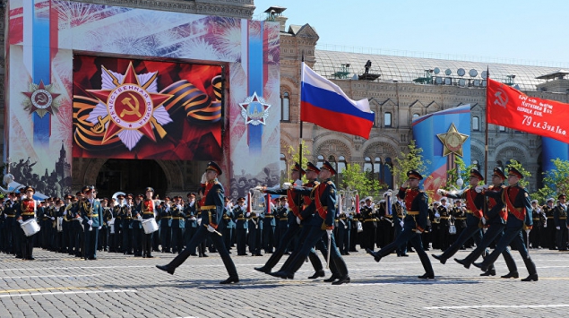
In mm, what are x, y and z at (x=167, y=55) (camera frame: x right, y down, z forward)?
(-5609, -4925, 38110)

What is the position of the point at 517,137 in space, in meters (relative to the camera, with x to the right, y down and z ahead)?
(16.20, -1.50, 55.18)

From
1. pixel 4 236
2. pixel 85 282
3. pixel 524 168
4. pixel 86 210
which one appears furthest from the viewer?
pixel 524 168

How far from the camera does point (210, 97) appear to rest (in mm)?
39865

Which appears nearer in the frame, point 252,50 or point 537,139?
point 252,50

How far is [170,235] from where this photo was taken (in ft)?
76.2

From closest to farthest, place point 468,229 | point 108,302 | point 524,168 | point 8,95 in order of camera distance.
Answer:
point 108,302
point 468,229
point 8,95
point 524,168

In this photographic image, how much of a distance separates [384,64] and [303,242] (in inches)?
1779

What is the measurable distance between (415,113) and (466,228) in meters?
38.3

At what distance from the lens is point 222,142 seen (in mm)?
40695

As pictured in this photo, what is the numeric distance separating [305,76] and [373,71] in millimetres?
36639

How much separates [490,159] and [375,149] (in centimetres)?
825

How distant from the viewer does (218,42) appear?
128 feet

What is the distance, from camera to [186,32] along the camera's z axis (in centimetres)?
3854

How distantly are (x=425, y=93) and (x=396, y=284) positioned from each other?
4119cm

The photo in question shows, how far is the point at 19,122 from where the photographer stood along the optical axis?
116 ft

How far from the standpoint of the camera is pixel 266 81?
40.2 meters

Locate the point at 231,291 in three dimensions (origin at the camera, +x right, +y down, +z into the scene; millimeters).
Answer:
(-778, 1952, 11713)

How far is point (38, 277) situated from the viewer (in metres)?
14.1

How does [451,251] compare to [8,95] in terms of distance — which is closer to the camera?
[451,251]

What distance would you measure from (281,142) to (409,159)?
29.9 feet

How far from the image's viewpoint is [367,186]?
4769 cm

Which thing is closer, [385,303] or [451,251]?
[385,303]
